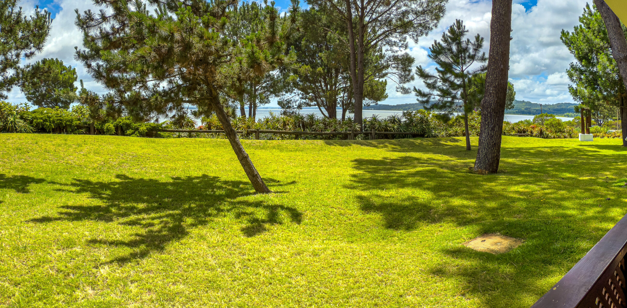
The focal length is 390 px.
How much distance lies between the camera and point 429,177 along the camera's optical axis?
8.86 meters

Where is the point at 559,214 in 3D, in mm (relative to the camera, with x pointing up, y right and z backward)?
(-879, 3568, -5388)

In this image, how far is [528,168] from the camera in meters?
10.1

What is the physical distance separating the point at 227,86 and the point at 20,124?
372 inches

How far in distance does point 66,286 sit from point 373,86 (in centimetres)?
2201

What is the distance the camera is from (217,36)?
654 cm

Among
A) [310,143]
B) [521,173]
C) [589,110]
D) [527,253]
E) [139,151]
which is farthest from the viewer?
[589,110]

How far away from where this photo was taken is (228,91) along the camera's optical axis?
736 centimetres

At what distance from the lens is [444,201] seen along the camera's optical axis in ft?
21.7

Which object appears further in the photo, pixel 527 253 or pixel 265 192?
pixel 265 192

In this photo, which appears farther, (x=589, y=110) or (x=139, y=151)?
(x=589, y=110)

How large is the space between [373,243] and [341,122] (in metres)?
13.3

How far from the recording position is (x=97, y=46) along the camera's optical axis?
7801mm

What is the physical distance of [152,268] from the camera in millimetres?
4500

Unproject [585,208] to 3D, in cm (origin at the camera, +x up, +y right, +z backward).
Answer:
(-82, 411, -556)

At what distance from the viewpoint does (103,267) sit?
14.8 ft

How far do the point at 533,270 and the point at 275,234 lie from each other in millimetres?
3277

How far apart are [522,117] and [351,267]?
174 ft

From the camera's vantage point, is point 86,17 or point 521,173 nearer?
point 86,17

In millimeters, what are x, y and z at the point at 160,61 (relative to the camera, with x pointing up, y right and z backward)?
(1442, -2354, -6233)

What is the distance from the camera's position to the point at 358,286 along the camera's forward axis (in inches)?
153

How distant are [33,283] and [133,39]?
3.82 m

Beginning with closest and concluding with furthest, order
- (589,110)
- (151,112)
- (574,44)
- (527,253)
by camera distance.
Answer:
(527,253), (151,112), (574,44), (589,110)
